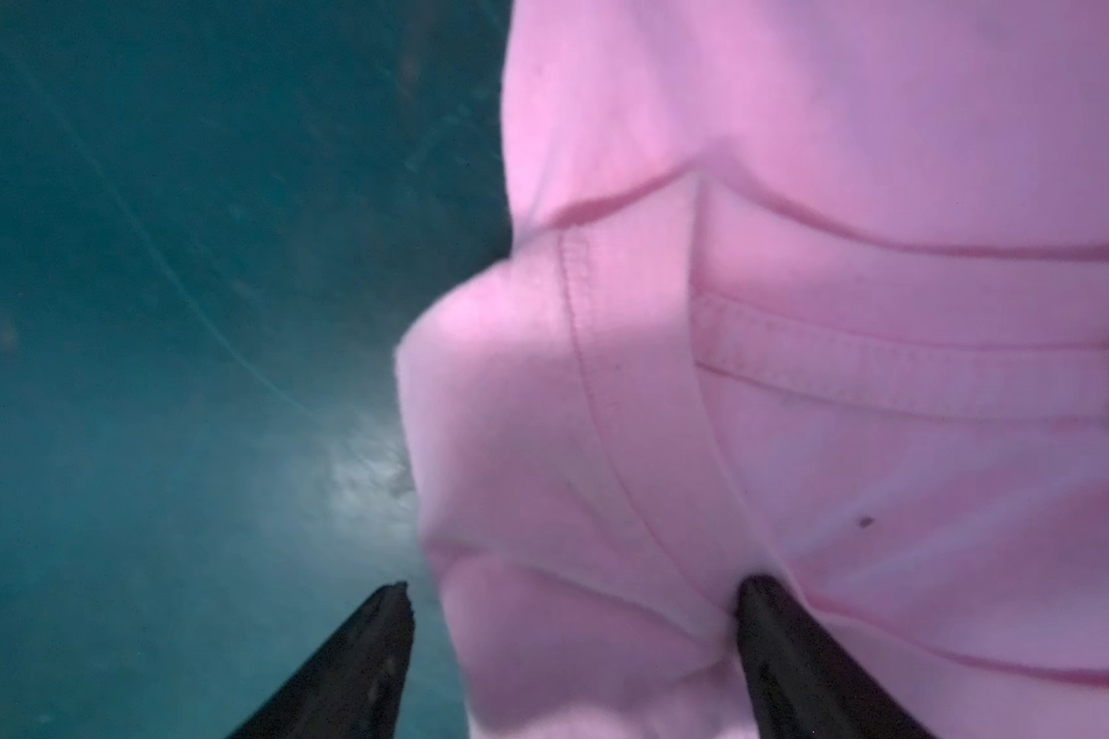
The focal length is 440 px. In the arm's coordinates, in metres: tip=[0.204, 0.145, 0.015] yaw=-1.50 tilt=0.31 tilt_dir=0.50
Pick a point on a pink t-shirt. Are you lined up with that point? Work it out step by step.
Pink t-shirt: at (849, 303)
Where the gripper would land: (560, 625)
Gap right in the image ≈ 0.054 m
Gap up in the image ≈ 0.064 m
Image right, in the arm's axes = (cos(yaw), sin(yaw)) = (cos(-1.50), sin(-1.50)) = (0.071, -0.997)
Image up, in the arm's axes = (-sin(yaw), cos(yaw)) = (0.997, 0.071)
Move = gap right · image right + gap up · image up = 0.054 · (0.071, -0.997) + 0.064 · (0.997, 0.071) = (0.068, -0.049) m
New position = tip + move = (0.204, 0.145) + (0.068, -0.049) = (0.272, 0.096) m
Length of the move = √(0.068² + (-0.049)²) = 0.084 m
Lined up (within 0.02 m)? 0.084 ≥ 0.02, so no
